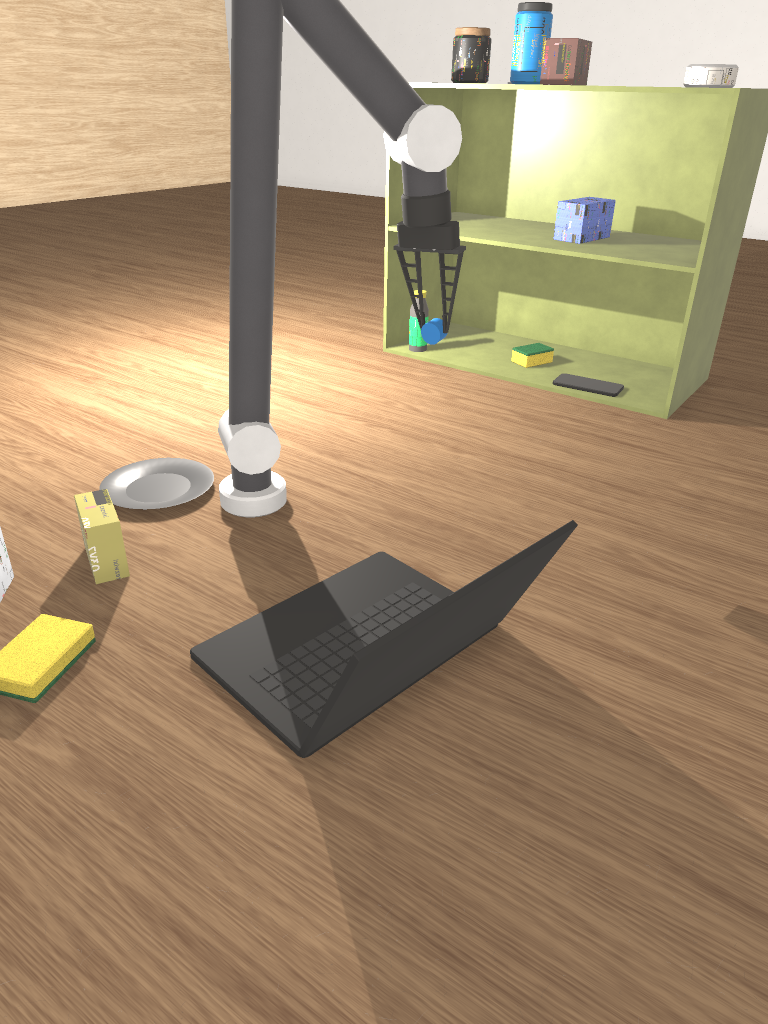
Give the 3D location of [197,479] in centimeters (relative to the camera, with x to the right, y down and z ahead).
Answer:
(-31.2, -5.4, 124.7)

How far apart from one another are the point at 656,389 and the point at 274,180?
40.61 inches

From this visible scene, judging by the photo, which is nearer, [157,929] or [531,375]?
[157,929]

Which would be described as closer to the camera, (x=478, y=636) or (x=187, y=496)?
(x=478, y=636)

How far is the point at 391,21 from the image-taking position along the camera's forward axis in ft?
13.072

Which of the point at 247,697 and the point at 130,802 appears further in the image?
the point at 247,697

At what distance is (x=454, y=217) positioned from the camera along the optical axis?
1868 millimetres

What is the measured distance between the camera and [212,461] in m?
1.328

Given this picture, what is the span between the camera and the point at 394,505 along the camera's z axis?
1200 millimetres

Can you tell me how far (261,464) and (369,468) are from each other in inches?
9.70

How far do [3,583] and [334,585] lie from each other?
1.418 feet

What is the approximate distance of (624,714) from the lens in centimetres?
80.9

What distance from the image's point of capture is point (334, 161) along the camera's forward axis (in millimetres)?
4537

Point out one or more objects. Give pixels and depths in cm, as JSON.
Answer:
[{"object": "laptop", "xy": [344, 618], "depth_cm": 92.6}, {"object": "cylinder", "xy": [433, 331], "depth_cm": 115.5}]

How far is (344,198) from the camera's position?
436.3 cm

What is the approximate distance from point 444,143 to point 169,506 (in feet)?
2.152

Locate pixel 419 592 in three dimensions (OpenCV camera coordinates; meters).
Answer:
(0.046, 0.105, 0.974)

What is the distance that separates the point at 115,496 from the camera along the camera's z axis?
118.8cm
